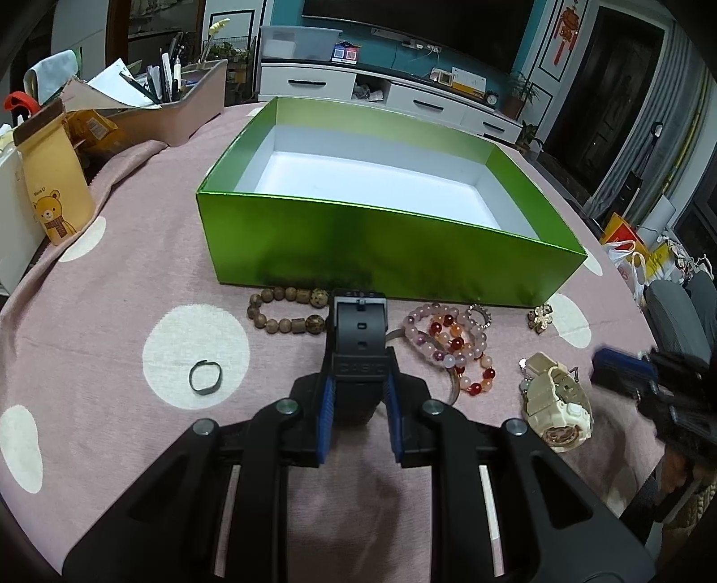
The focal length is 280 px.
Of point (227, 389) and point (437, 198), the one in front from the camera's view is point (227, 389).
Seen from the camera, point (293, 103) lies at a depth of 248 mm.
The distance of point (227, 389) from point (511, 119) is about 2532 mm.
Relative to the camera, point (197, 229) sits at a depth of 199 mm.
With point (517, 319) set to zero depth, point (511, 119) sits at 1525 mm.
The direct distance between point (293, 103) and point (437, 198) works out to 195 mm.
